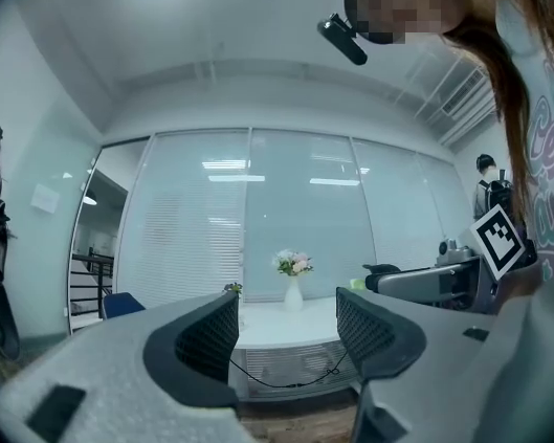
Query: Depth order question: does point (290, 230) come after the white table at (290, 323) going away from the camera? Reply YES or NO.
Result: YES
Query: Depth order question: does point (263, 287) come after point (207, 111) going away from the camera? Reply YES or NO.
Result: NO
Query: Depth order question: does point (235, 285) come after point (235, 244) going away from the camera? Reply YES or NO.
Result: NO
